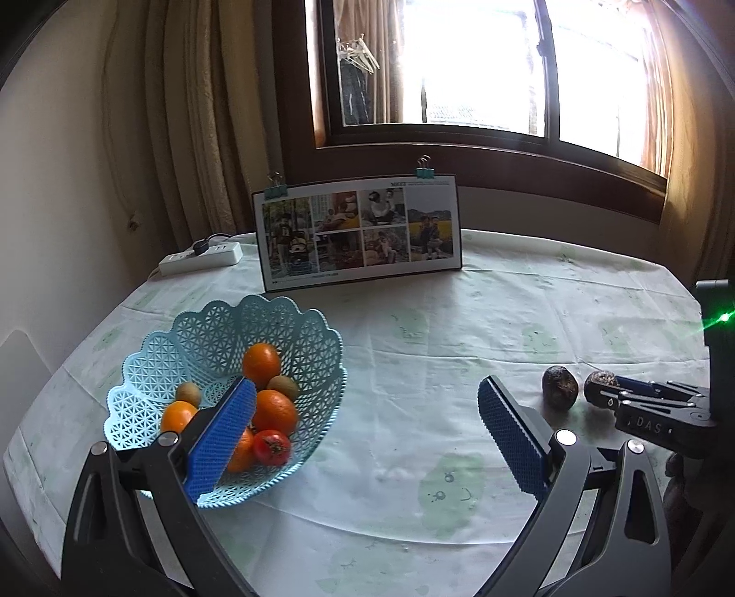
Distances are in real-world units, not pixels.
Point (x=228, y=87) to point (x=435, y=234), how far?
Around 0.689 m.

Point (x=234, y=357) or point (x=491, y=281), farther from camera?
Probably point (x=491, y=281).

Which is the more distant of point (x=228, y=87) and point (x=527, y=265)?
Point (x=228, y=87) is further.

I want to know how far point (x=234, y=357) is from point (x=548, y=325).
I get 0.357 m.

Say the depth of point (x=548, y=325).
About 0.288 m from the camera.

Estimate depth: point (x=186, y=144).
Depth: 0.606 m.

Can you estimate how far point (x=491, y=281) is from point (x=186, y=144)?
Close to 0.851 m.

